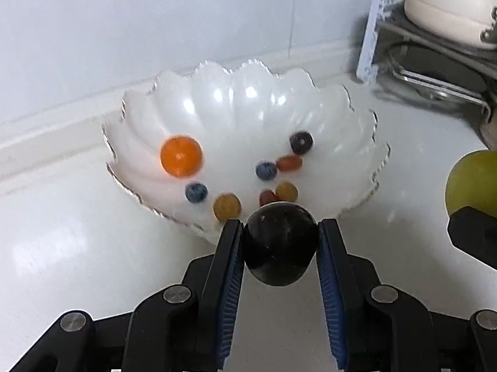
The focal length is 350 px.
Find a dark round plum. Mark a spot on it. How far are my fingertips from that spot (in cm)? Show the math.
Where the fingertips would meet: at (279, 231), depth ≈ 13.1 cm
Dark round plum: at (282, 232), depth ≈ 11.0 cm
Forward = object depth − fingertip depth = 11.0 − 13.1 = -2.1 cm
Right of the fingertips ≈ 0.1 cm
Down from the fingertips ≈ -0.5 cm
Straight-line distance = √(forward² + right² + down²) = √((-2.1)² + 0.1² + (-0.5)²) = 2.2 cm
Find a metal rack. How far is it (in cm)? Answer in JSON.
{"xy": [386, 12], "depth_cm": 52.7}
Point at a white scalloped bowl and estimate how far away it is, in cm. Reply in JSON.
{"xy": [244, 115], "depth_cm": 45.3}
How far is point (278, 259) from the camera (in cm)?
11.0
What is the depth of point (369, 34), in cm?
53.1
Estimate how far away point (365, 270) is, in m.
0.092
